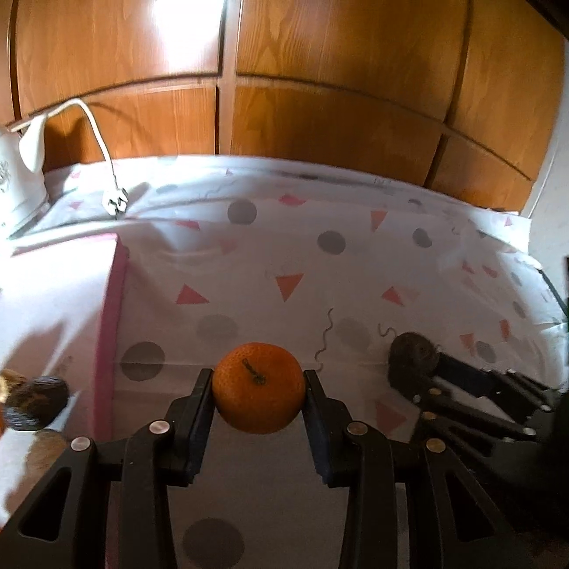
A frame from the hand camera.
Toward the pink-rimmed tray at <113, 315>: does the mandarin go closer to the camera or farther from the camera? Farther
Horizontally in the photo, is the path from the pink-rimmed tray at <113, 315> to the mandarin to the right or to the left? Right
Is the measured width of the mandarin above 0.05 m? No
